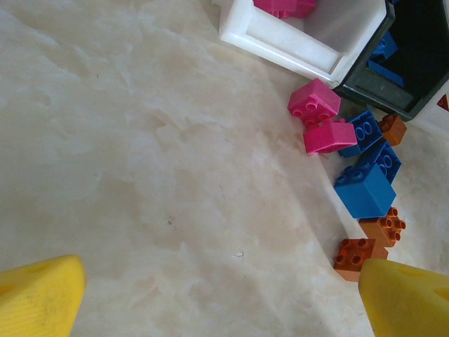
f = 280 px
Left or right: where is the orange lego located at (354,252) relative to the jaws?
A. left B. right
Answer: B. right
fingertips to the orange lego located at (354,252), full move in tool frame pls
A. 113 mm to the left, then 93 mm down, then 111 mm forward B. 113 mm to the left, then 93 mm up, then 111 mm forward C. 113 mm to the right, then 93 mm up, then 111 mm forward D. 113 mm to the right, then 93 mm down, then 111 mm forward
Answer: D. 113 mm to the right, then 93 mm down, then 111 mm forward
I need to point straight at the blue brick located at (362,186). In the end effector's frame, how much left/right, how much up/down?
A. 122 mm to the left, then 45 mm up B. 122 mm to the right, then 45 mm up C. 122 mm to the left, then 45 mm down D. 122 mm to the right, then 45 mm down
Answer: D. 122 mm to the right, then 45 mm down
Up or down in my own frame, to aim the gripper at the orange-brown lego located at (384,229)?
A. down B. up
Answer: A. down
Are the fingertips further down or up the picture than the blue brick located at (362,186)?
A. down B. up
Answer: A. down
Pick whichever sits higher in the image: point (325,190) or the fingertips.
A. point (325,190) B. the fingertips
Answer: A. point (325,190)
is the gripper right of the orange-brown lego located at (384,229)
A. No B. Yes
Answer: A. No
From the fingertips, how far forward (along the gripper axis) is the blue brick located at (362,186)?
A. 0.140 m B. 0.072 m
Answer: A. 0.140 m
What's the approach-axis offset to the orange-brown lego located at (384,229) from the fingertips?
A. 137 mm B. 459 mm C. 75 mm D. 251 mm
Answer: A. 137 mm
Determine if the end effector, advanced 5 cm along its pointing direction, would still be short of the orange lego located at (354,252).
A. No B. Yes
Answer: B. Yes
